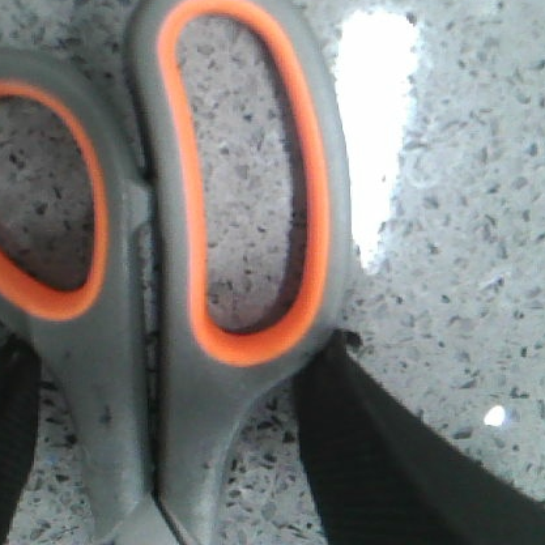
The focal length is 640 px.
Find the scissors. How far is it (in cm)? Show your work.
Pixel: (152, 499)
Edges: (15, 330), (348, 198)
Apparent span = sqrt((348 - 15)^2 + (330 - 198)^2) = 358 px
Real span: about 6.3 cm
Depth = focal length * real span / apparent span = 640 * 6.3 / 358 = 11.3 cm
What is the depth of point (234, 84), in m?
0.116
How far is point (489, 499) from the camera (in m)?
0.070
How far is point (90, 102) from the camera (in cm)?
10.9
